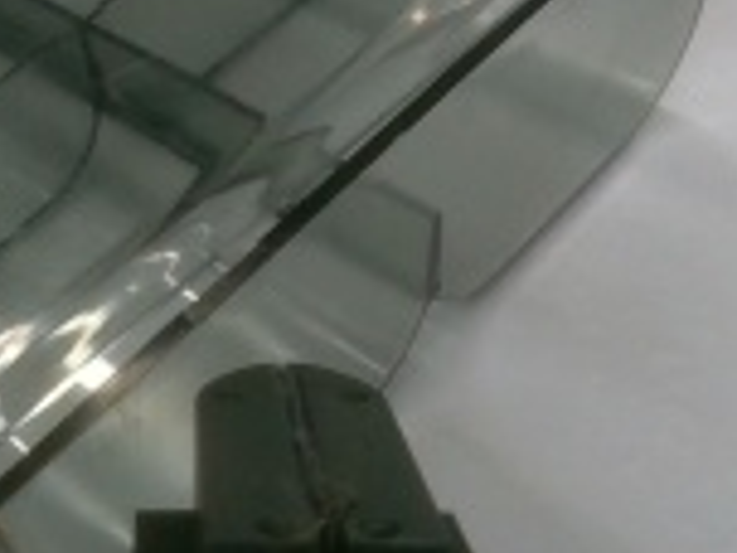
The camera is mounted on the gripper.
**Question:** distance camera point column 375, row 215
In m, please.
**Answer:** Somewhere near 0.108 m.

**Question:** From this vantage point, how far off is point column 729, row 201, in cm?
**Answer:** About 15.8 cm.

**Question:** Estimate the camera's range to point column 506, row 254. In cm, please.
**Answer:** Around 14.7 cm.

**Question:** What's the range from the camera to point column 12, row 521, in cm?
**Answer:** I'd say 8.1 cm.

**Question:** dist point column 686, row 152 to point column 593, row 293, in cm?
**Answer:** About 2.9 cm apart.

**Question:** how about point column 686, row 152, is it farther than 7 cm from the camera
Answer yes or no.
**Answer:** Yes.

